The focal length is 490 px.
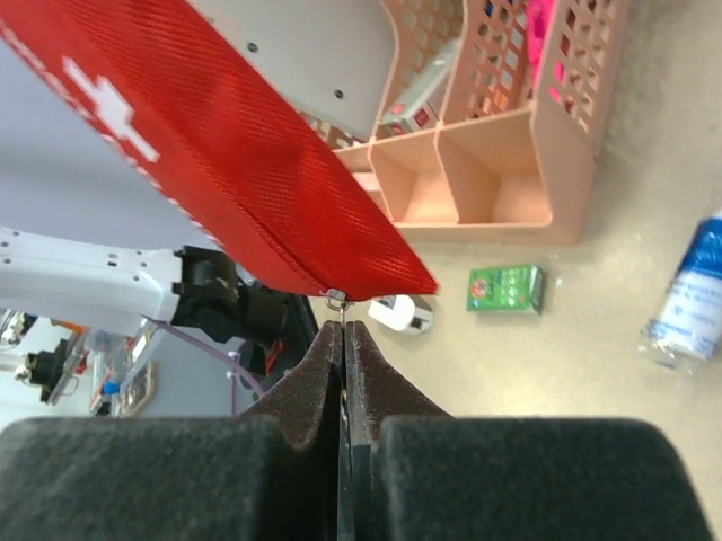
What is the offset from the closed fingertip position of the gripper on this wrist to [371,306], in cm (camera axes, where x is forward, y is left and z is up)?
(32.5, -1.5, -1.7)

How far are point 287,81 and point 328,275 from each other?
34.2 centimetres

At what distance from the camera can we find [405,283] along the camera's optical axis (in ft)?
0.477

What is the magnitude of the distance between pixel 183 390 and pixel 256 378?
219 mm

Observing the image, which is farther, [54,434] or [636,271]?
[636,271]

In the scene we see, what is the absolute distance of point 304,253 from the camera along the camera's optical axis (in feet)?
0.466

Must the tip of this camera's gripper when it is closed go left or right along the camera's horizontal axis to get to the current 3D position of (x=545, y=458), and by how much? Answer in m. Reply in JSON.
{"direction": "right", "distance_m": 0.017}

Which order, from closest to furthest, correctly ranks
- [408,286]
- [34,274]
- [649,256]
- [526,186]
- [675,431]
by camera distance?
[408,286] < [675,431] < [649,256] < [526,186] < [34,274]

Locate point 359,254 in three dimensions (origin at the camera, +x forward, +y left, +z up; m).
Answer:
(0.144, 0.001, 0.005)

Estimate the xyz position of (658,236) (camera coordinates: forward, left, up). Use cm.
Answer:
(32.1, -19.3, 2.2)

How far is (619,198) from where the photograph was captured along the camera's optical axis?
348 mm

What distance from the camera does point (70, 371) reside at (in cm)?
152.8

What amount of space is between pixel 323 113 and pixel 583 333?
0.289 metres

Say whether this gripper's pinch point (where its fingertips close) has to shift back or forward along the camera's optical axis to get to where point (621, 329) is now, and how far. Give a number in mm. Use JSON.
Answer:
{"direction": "forward", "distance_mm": 169}

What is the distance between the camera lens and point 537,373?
352 millimetres

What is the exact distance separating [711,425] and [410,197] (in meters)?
0.293

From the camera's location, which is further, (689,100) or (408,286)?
(689,100)

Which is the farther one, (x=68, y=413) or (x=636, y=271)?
(x=68, y=413)

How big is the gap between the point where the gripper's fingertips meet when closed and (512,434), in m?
0.117

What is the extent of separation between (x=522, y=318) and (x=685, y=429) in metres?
0.127

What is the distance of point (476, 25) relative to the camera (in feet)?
1.309

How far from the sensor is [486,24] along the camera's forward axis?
0.408m

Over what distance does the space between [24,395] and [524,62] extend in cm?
290.6

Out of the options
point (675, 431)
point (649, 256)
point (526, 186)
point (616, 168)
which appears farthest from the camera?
point (526, 186)

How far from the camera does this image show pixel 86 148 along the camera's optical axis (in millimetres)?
688

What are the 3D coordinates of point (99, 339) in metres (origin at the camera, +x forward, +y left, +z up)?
(1.309, 0.712, -0.189)

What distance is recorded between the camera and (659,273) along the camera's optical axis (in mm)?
313
